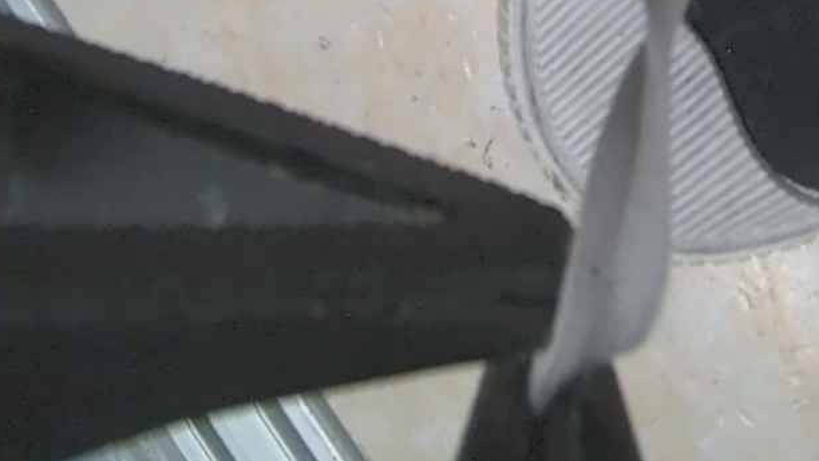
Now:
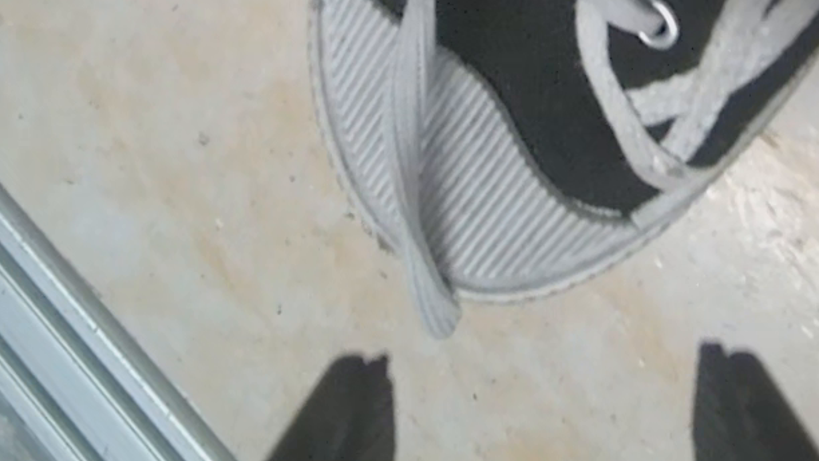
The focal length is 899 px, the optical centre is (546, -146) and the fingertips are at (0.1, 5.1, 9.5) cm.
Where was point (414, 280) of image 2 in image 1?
[595, 225]
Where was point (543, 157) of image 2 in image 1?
[758, 130]
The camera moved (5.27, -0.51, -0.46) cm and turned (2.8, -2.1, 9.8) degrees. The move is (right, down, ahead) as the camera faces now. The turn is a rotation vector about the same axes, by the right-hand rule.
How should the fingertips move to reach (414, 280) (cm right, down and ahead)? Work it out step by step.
Same point in image 1: (595, 225)
Lens distortion: small
With the camera's turn undone = (595, 225) rotated by (-2.8, 2.1, -9.8) degrees = (697, 262)
Disparity in x = 697 - 414 = 283 px
Pixels from centre = 697 - 546 = 151 px
Depth = (focal length · move right - pixels from centre · move ahead) / disparity = (899 · 5.27 - 151 · (-0.46)) / 283 = (4737.73 - (-69.46)) / 283 = 4807.19 / 283 = 17.0 cm
Right of the camera ≈ -2.5 cm
Down from the camera ≈ 7.5 cm
Offset = (right, down, depth) - fingertips = (-2.5, 7.5, 17.0) - (0.1, 5.1, 9.5) = (-2.6, 2.4, 7.5) cm
If I closed now, would that point be between the fingertips? no
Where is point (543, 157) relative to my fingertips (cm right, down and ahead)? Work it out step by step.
Same point in image 1: (758, 130)
Lens distortion: small
With the camera's turn undone = (758, 130) rotated by (-2.8, 2.1, -9.8) degrees = (846, 137)
Disparity in x = 846 - 543 = 303 px
Pixels from centre = 846 - 546 = 300 px
Depth = (focal length · move right - pixels from centre · move ahead) / disparity = (899 · 5.27 - 300 · (-0.46)) / 303 = (4737.73 - (-138)) / 303 = 4875.73 / 303 = 16.1 cm
Right of the camera ≈ 0.0 cm
Down from the camera ≈ 5.0 cm
Offset = (right, down, depth) - fingertips = (0.0, 5.0, 16.1) - (0.1, 5.1, 9.5) = (-0.1, -0.1, 6.6) cm
If I closed now, would that point be between the fingertips? no
